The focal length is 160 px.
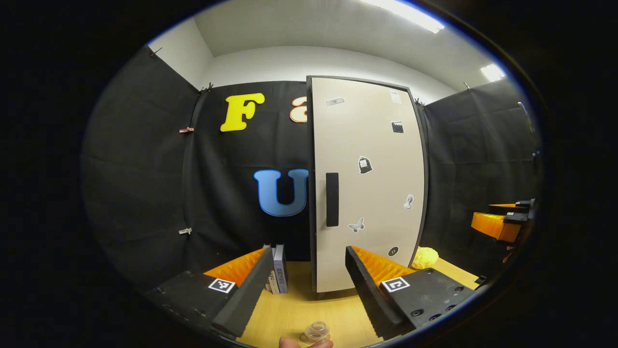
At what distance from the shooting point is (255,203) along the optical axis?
2.666ft

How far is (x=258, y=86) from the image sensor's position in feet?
2.910

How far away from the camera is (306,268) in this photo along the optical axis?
2.334 feet

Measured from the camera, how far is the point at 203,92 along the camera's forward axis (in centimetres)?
77.2

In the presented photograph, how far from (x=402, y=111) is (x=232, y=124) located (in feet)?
2.928

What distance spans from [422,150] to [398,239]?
0.340 meters

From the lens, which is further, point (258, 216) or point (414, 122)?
point (258, 216)

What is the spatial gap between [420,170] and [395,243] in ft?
0.912

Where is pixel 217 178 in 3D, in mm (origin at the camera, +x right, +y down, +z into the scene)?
(-530, 11, 792)

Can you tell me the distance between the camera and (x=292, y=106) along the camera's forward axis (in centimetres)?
89.6

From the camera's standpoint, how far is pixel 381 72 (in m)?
0.953

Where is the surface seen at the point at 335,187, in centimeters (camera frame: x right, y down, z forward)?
(6.7, 3.2, 38.1)

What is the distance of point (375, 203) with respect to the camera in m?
0.395

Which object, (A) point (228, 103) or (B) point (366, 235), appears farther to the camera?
(A) point (228, 103)

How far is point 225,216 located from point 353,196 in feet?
2.467

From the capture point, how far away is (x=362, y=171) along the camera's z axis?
394 mm

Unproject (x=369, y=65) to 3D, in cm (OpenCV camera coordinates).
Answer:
(54.6, -112.7, 95.5)

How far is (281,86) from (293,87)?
84 mm

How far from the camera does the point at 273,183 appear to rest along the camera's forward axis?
2.684 ft

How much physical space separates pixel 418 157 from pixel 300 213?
65.6cm

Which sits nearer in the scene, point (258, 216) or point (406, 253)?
point (406, 253)
